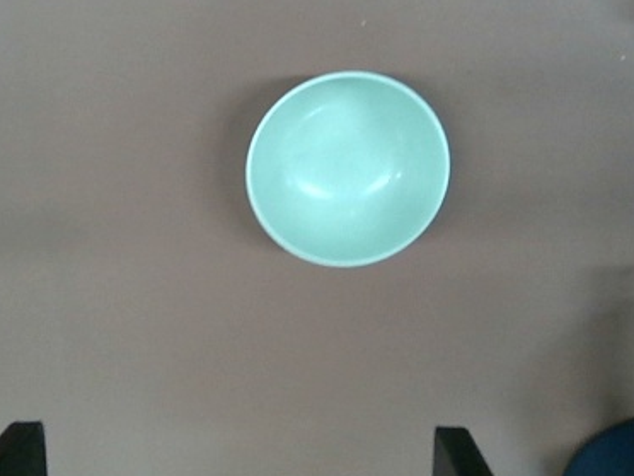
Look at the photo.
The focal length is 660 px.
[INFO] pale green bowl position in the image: (350, 168)
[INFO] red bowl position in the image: Not in the image
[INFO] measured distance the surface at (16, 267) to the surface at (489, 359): 39.7 cm
